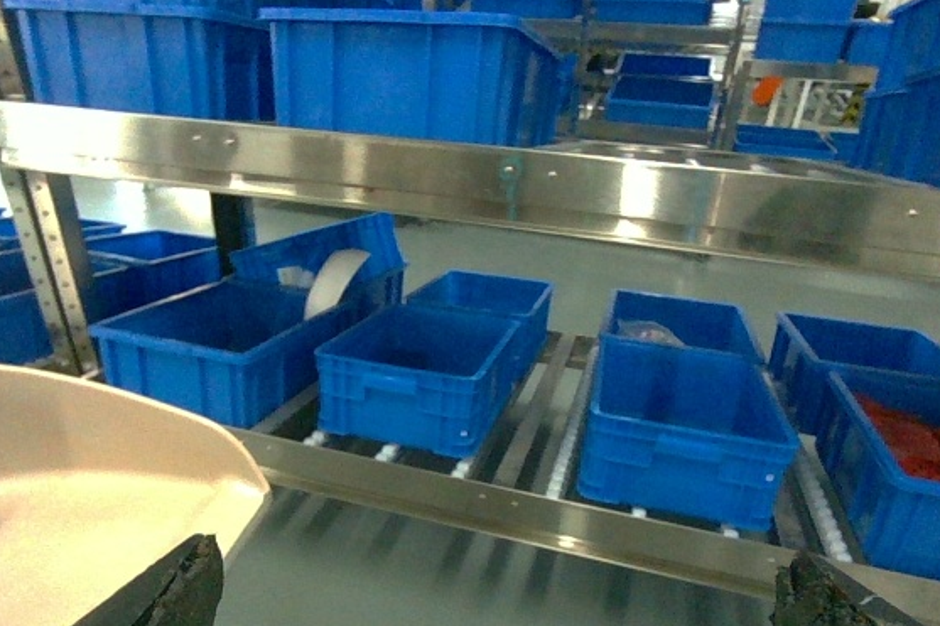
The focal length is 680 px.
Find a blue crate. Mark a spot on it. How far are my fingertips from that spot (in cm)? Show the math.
Where the fingertips would meet: at (501, 558), depth ≈ 10.1 cm
Blue crate: at (689, 451), depth ≈ 106.1 cm
Ahead = object depth - fingertip depth = 106.1 - 10.1 = 96.0 cm
Right of the fingertips ≈ 38.1 cm
Down from the fingertips ≈ 5.0 cm
Distance = √(ahead² + right² + down²) = √(96.0² + 38.1² + 5.0²) = 103.4 cm
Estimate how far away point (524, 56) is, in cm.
90.1
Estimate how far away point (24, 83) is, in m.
1.201
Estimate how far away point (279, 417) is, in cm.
135.1
